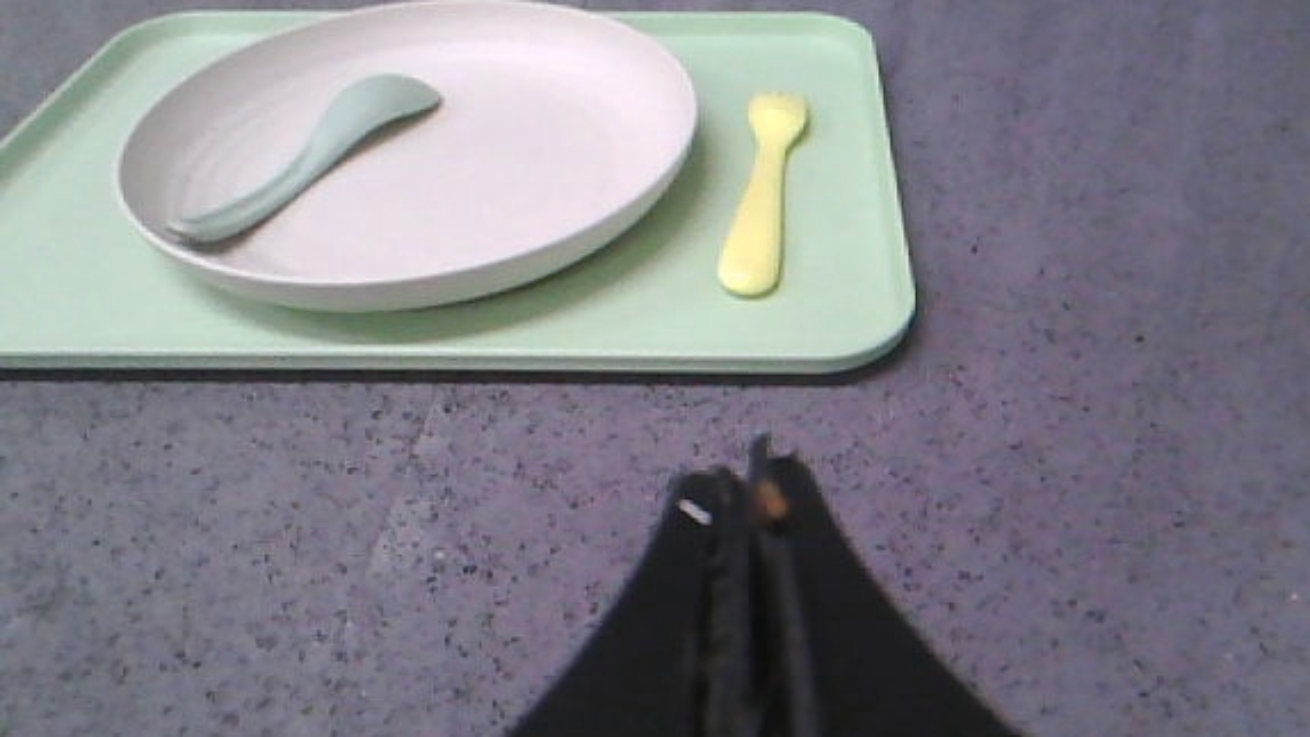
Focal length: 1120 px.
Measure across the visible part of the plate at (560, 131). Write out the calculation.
True size: about 21.6 cm
Edges: (120, 197), (693, 115)
Size in pixels = sqrt((693 - 120)^2 + (197 - 115)^2) = 579 px
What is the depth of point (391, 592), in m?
0.304
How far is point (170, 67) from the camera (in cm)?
56.3
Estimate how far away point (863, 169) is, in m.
0.471
